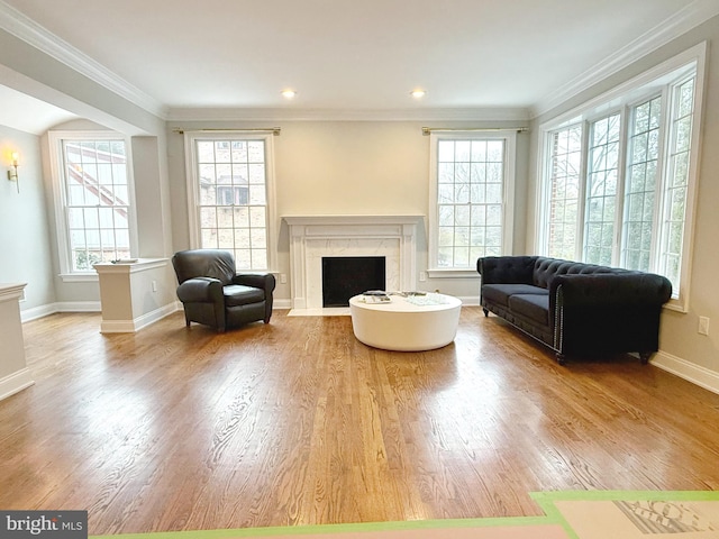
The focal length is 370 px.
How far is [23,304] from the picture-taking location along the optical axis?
15.6 feet

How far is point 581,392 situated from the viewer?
2.62 metres

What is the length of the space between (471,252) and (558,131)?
189 cm

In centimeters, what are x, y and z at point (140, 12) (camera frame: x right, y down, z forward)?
(-159, -187, 271)

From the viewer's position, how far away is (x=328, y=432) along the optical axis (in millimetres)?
2111

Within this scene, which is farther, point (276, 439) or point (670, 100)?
point (670, 100)

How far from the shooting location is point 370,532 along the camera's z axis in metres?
1.41

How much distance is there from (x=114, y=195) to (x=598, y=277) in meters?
5.95

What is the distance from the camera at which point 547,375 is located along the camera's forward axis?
292 centimetres

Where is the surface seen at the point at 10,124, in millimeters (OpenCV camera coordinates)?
(-4341, -1811, 4629)

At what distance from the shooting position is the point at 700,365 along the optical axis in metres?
2.74

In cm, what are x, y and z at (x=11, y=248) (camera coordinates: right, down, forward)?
(-435, -26, 466)

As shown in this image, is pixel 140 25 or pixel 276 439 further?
pixel 140 25

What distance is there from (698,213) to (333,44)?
10.4ft

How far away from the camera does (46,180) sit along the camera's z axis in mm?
5168

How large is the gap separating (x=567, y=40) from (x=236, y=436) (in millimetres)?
3980

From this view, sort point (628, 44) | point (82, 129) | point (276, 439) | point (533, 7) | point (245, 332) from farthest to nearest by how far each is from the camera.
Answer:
point (82, 129) > point (245, 332) > point (628, 44) > point (533, 7) > point (276, 439)

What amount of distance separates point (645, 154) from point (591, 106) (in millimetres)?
836

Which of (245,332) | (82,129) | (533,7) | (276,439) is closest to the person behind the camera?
(276,439)

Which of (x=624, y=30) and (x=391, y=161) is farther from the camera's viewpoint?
(x=391, y=161)

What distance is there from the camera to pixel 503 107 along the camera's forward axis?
509cm

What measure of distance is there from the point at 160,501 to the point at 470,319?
388cm

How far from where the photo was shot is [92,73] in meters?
3.60
